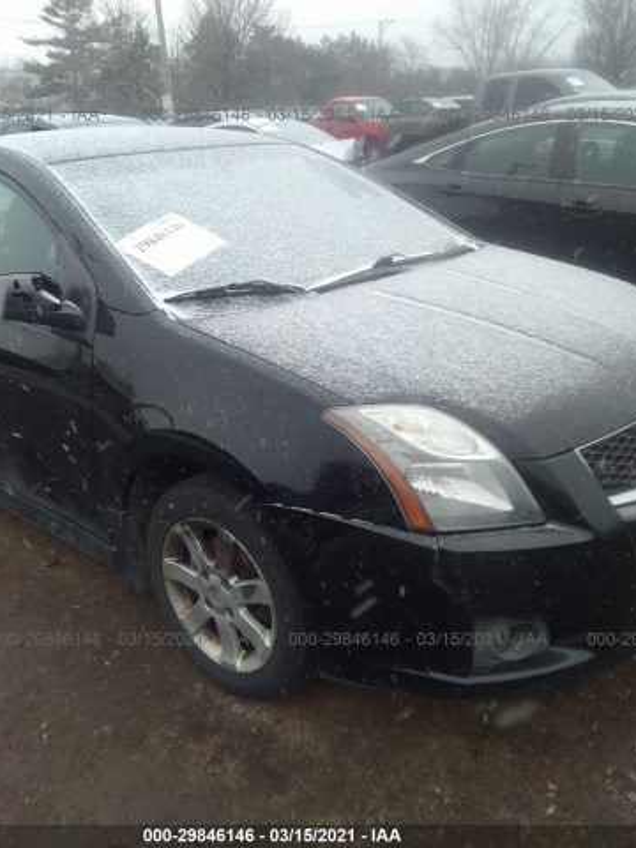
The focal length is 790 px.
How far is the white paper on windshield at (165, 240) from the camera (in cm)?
263.7
